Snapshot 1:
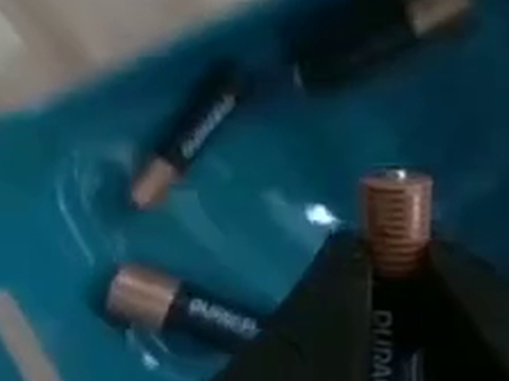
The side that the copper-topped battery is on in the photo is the right.
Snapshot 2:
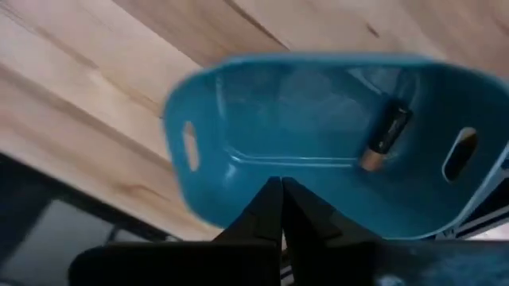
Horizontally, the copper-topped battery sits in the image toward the right.
